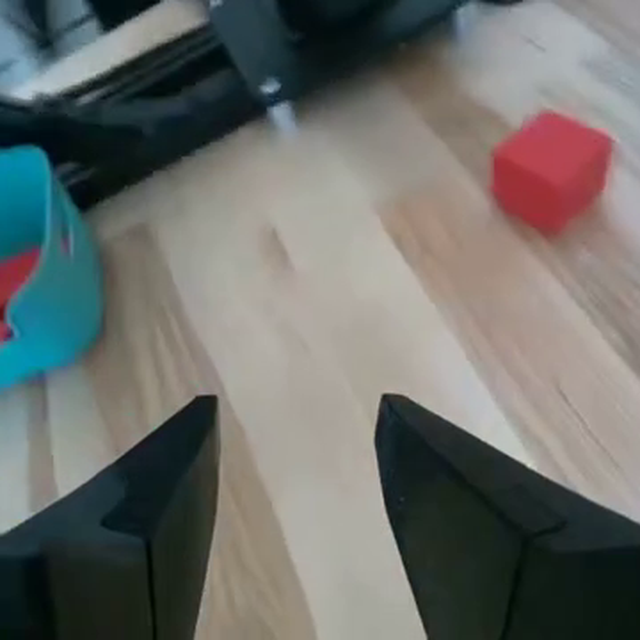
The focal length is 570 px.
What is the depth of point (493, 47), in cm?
28.4
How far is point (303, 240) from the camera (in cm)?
26.8
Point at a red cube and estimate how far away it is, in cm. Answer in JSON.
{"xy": [552, 169], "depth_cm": 20.3}
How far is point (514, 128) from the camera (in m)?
0.254
